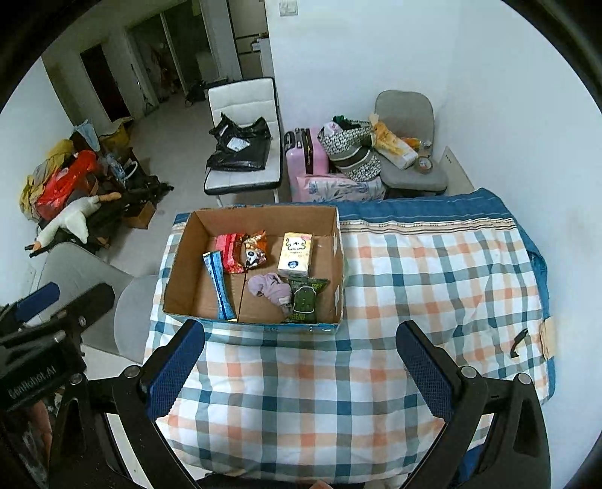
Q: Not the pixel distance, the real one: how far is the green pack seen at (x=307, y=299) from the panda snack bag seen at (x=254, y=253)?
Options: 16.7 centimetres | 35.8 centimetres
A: 16.7 centimetres
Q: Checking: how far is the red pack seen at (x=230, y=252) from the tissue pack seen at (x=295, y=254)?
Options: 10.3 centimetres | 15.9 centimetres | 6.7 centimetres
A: 15.9 centimetres
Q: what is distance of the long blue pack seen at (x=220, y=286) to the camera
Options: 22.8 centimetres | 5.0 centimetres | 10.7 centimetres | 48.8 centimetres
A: 48.8 centimetres
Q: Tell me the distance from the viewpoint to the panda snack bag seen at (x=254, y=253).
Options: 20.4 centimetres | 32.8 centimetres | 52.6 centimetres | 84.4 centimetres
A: 52.6 centimetres
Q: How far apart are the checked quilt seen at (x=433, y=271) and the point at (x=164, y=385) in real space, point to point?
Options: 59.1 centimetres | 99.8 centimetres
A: 59.1 centimetres
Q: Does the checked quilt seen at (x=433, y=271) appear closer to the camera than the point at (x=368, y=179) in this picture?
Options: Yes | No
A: Yes
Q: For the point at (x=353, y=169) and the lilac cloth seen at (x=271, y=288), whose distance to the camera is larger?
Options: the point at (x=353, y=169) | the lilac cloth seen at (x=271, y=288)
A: the point at (x=353, y=169)
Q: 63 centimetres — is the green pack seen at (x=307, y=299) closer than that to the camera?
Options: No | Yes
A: Yes
